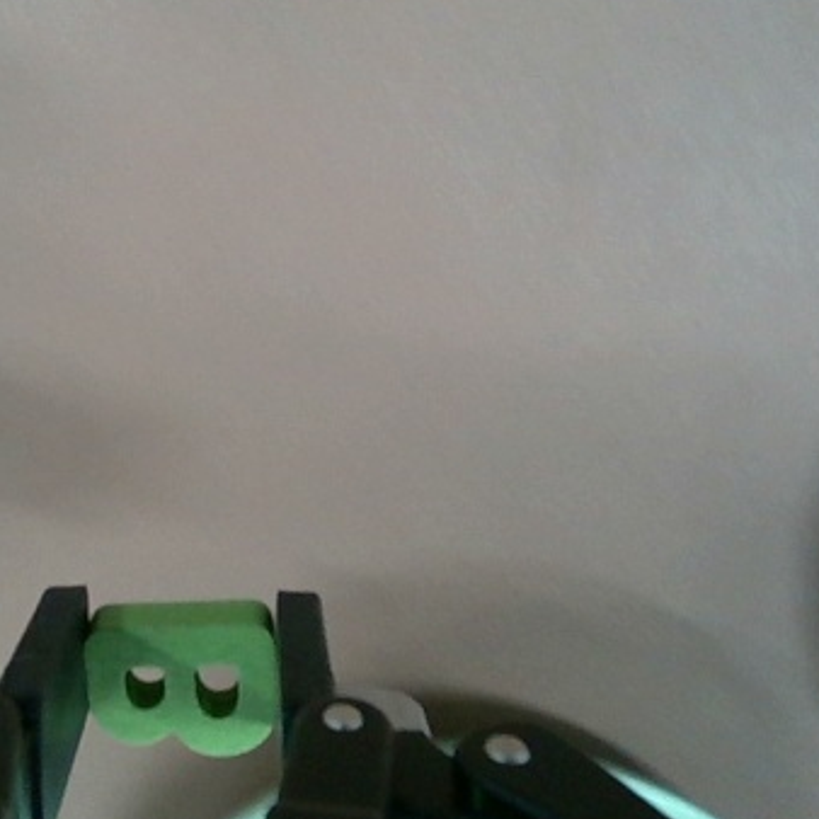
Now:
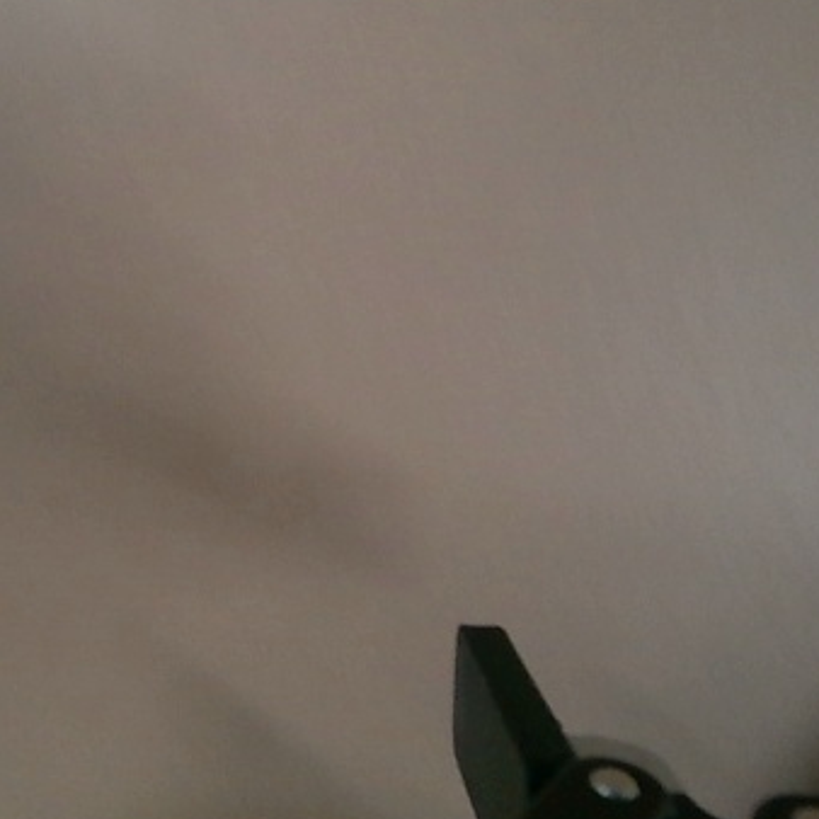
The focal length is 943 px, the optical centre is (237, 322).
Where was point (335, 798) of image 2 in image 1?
[481, 562]
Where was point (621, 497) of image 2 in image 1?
[687, 239]
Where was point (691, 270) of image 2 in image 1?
[717, 17]
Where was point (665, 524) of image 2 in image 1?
[729, 254]
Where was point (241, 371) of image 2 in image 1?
[325, 201]
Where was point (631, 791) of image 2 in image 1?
on the gripper
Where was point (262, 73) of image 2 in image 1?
out of view
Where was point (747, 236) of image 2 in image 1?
out of view
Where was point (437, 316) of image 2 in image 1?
[495, 110]
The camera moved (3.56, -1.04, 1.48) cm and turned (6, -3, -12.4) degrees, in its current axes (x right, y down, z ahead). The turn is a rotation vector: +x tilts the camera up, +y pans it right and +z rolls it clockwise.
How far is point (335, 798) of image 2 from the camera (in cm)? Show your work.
In image 1: (481, 562)
Lens distortion: small
Without the rotation = (481, 562) rotated by (-6, 3, 12.4) degrees = (472, 729)
Parallax in x = 472 − 335 = 137 px
Pixels from centre = 472 − 237 = 235 px
Depth = (focal length × move right − pixels from centre × move ahead) / parallax = (943 × 3.56 − 235 × 1.48) / 137 = (3357.08 − 347.8) / 137 = 3009.28 / 137 = 22.0 cm
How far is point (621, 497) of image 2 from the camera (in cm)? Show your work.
In image 1: (687, 239)
Lens distortion: small
Without the rotation = (687, 239) rotated by (-6, 3, 12.4) degrees = (747, 443)
Parallax in x = 747 − 621 = 126 px
Pixels from centre = 747 − 237 = 510 px
Depth = (focal length × move right − pixels from centre × move ahead) / parallax = (943 × 3.56 − 510 × 1.48) / 126 = (3357.08 − 754.8) / 126 = 2602.28 / 126 = 20.7 cm
